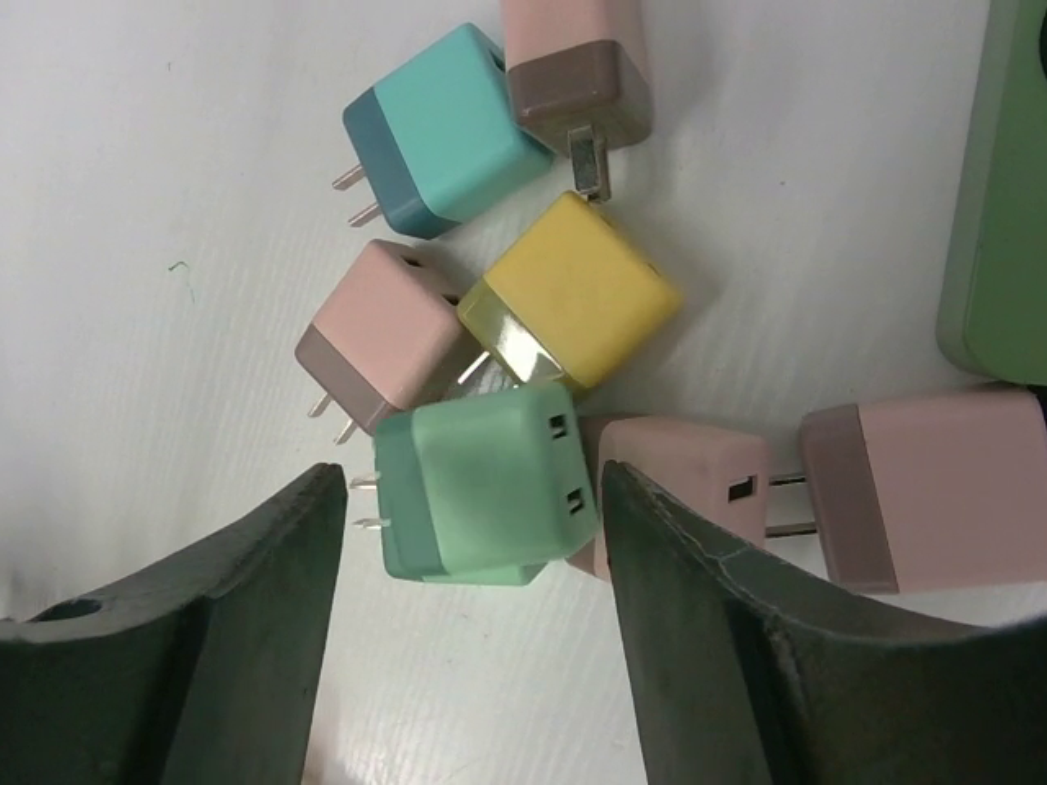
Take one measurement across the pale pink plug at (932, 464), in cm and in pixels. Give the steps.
True span ≈ 4.0 cm
Edges: (924, 398), (949, 588)
Apparent span = √((949 − 924)² + (588 − 398)²) = 192 px
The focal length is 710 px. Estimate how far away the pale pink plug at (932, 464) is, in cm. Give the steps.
Distance = focal length × true span ÷ apparent span = 710 × 4.0 ÷ 192 = 14.8 cm
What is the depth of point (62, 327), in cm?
29.9
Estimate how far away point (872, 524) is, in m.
0.152
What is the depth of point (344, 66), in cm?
22.7
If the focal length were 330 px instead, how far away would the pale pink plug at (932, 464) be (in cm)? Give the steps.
Distance = focal length × true span ÷ apparent span = 330 × 4.0 ÷ 192 = 6.9 cm
